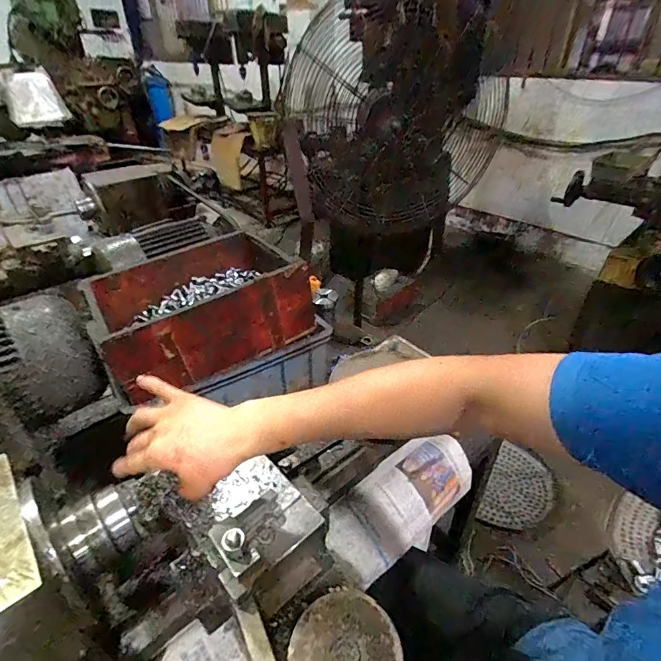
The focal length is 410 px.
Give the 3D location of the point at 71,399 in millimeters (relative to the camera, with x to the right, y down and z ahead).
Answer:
(-393, 104, 614)

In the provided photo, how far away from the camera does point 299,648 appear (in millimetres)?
366

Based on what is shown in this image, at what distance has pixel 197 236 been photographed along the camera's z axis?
1024mm

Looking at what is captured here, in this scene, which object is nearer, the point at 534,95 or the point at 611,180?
the point at 611,180

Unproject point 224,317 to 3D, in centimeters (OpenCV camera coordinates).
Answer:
(-17.7, -2.2, 67.7)

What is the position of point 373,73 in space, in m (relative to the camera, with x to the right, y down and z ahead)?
(0.178, -1.058, 1.668)

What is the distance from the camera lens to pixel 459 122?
5.594 feet

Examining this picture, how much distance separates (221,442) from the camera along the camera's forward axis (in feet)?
1.210

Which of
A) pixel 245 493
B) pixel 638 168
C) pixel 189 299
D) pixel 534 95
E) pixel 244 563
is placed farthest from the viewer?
pixel 534 95

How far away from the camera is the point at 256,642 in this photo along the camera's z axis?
364 mm

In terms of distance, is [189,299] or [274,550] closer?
[274,550]

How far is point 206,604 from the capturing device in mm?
421

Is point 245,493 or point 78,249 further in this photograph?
point 78,249

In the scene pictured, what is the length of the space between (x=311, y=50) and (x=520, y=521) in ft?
5.213

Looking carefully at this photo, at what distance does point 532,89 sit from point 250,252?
224.8cm

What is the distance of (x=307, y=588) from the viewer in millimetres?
420

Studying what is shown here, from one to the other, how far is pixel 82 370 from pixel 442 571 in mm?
630

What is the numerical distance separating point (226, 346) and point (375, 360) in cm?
26.5

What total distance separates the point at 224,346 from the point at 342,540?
0.358 meters

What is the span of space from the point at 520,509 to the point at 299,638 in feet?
4.125

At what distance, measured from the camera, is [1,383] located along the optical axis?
1.772ft

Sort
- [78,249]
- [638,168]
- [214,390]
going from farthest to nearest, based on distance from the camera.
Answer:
1. [638,168]
2. [78,249]
3. [214,390]

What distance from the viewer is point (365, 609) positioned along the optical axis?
1.267 ft
